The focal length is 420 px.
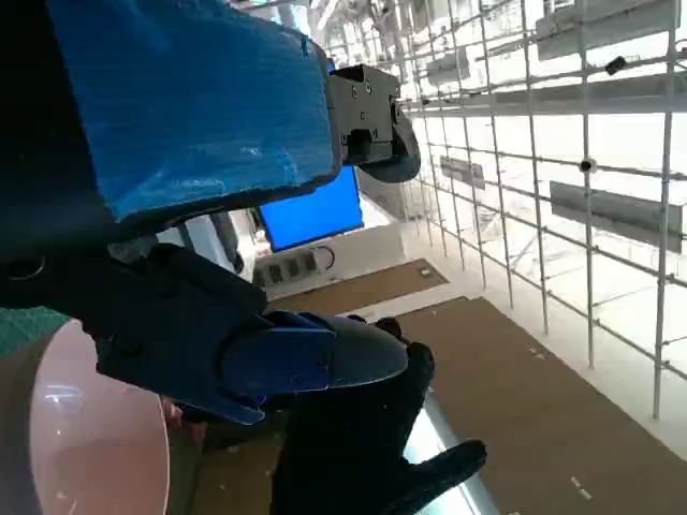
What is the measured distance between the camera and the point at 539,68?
279.3cm

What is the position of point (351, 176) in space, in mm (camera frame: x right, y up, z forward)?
(31, 278, 1399)

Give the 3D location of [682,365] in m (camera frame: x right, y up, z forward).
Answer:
(1.935, -0.598, 2.373)

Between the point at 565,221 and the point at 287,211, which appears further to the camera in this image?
the point at 565,221

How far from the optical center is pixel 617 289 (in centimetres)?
271.2

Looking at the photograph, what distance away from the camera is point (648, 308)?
250.4cm

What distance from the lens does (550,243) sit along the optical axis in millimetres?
3250

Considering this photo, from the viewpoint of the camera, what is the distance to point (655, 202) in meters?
2.239

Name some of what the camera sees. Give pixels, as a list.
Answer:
- bowl (86, 428)

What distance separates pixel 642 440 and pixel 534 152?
6.441 feet

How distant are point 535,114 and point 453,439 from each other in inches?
88.40

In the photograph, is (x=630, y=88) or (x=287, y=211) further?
(x=630, y=88)

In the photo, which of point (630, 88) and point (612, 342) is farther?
point (612, 342)

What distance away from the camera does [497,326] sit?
3.246 meters

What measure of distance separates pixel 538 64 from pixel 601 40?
0.574 m

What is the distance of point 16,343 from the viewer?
305mm

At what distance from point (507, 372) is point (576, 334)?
2.495 feet

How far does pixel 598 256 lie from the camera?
2.817 m
